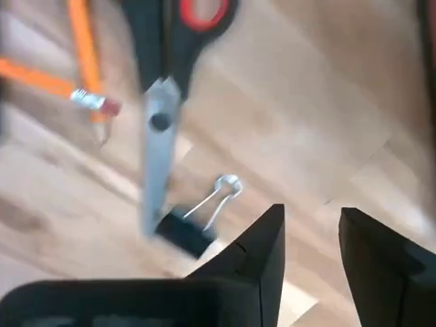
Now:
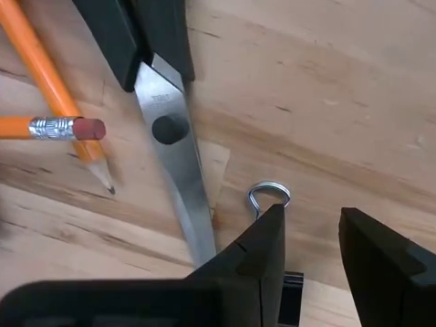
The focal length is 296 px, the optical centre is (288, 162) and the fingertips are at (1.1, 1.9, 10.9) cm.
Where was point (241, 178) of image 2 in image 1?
[193, 163]
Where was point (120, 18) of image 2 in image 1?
[156, 44]
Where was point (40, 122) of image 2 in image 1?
[81, 93]
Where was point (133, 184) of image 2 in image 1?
[118, 143]
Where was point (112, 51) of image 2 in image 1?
[143, 65]
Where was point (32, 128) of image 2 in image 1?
[73, 94]
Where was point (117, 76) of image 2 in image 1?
[141, 79]
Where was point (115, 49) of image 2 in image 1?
[146, 62]
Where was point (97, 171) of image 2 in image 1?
[99, 129]
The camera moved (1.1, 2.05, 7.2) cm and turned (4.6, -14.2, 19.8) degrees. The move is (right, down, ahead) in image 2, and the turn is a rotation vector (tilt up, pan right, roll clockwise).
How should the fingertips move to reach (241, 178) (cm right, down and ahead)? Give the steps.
In image 1: (193, 163)
Lens distortion: small
Corrected for the turn = (193, 163) rotated by (-4.6, 14.2, -19.8) degrees = (277, 205)
Disparity in x = 277 - 241 = 36 px
Pixels from centre = 277 - 288 = -11 px
Depth = (focal length × move right - pixels from centre × move ahead) / disparity = (296 × 1.1 - (-11) × 7.2) / 36 = (325.6 - (-79.2)) / 36 = 404.8 / 36 = 11.2 cm
Right of the camera = (x - centre x) × depth / focal length = (241 - 288) × 11.2 / 296 = -1.8 cm
Down from the camera = (y - centre y) × depth / focal length = (178 - 162) × 11.2 / 296 = 0.6 cm
From the fingertips = (right, down, depth) - fingertips = (-1.8, 0.6, 11.2) - (1.1, 1.9, 10.9) = (-2.9, -1.3, 0.3) cm
Is that point where the fingertips would close? maybe
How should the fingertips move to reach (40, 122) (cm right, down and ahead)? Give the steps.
In image 1: (81, 93)
Lens distortion: small
Corrected for the turn = (81, 93) rotated by (-4.6, 14.2, -19.8) degrees = (170, 177)
Disparity in x = 170 - 40 = 130 px
Pixels from centre = 170 - 288 = -118 px
Depth = (focal length × move right - pixels from centre × move ahead) / disparity = (296 × 1.1 - (-118) × 7.2) / 130 = (325.6 - (-849.6)) / 130 = 1175.2 / 130 = 9.0 cm
Right of the camera = (x - centre x) × depth / focal length = (40 - 288) × 9.0 / 296 = -7.5 cm
Down from the camera = (y - centre y) × depth / focal length = (122 - 162) × 9.0 / 296 = -1.2 cm
From the fingertips = (right, down, depth) - fingertips = (-7.5, -1.2, 9.0) - (1.1, 1.9, 10.9) = (-8.6, -3.1, -1.9) cm
Is that point where the fingertips would close? no
